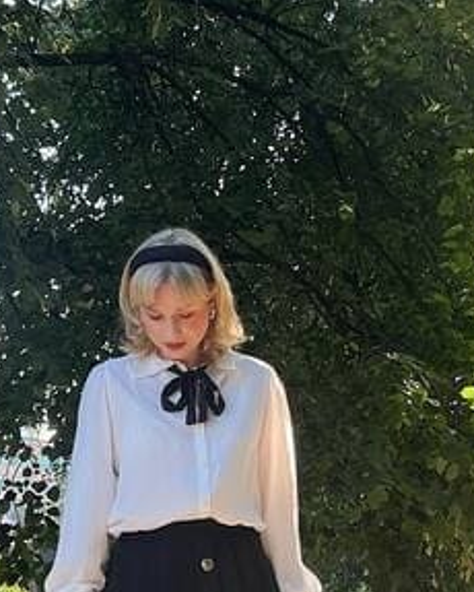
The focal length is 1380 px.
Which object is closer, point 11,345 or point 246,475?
point 246,475

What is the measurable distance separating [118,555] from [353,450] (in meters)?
4.86

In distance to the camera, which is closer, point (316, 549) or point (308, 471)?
point (308, 471)

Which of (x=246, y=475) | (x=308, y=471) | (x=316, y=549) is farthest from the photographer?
(x=316, y=549)

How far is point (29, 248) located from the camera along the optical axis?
8.39 m

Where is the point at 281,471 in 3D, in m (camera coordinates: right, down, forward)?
(0.11, 0.43, 3.38)

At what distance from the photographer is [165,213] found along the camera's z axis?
8.82 m

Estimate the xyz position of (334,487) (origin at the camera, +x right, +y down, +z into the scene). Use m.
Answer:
(0.59, 1.14, 8.24)

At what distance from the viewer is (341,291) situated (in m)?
9.11

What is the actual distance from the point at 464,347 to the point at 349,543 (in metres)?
5.27

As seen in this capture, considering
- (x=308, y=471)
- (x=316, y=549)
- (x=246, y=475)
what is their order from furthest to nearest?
(x=316, y=549)
(x=308, y=471)
(x=246, y=475)

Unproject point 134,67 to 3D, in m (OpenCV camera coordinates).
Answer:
(-0.69, -1.53, 9.48)

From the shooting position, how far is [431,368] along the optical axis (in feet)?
29.0

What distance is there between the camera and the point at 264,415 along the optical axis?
3383 millimetres

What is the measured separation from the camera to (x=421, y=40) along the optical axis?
839 cm

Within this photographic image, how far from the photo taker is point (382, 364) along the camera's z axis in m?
8.25

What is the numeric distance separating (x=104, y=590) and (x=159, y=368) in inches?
22.1

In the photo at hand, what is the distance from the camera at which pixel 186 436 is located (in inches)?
129

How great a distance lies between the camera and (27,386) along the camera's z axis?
8.17 m

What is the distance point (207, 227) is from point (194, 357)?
5.42 m

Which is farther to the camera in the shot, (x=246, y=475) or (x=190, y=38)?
(x=190, y=38)

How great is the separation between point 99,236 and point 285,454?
5.50 meters

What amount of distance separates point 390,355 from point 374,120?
1.73 metres
